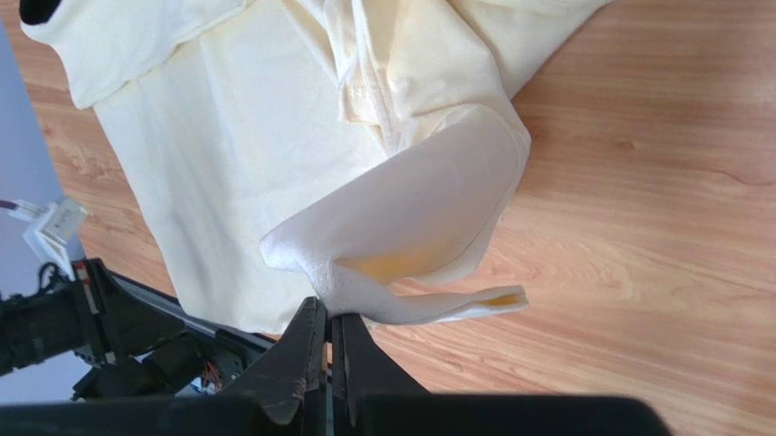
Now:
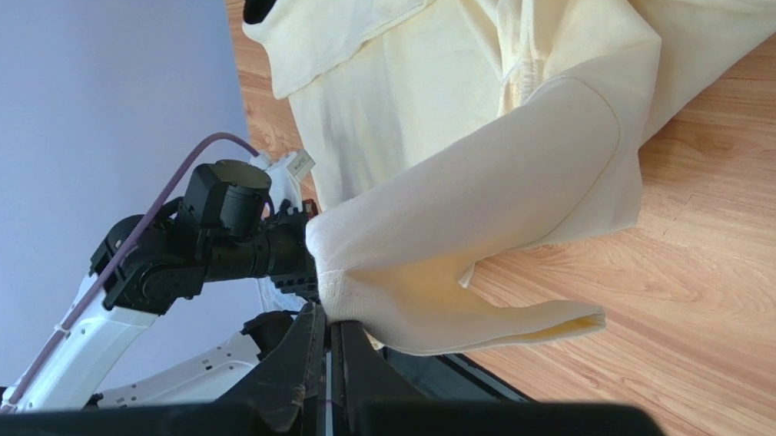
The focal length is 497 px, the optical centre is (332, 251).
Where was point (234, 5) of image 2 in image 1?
[8, 6]
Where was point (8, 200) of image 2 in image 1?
out of view
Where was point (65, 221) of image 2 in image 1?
out of view
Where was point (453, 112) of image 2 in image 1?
[287, 117]
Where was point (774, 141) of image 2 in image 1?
[581, 128]
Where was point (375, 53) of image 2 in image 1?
[193, 57]
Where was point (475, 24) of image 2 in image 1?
[300, 25]
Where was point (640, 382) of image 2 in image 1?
[497, 358]
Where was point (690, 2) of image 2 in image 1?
[501, 4]
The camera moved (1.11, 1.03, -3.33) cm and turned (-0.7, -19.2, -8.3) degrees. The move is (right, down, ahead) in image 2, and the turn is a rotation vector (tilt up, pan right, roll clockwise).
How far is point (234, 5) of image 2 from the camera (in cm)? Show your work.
Match in image 1: (8, 6)
Lens distortion: small
Corrected for the turn = (8, 6) rotated by (0.7, 19.2, 8.3) degrees = (240, 3)
Disparity in x = 240 - 234 = 6 px, too small to triangulate
Estimated depth: about 69.6 cm
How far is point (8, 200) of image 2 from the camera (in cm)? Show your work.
Match in image 1: out of view, so can't triangulate
Estimated depth: about 71.7 cm
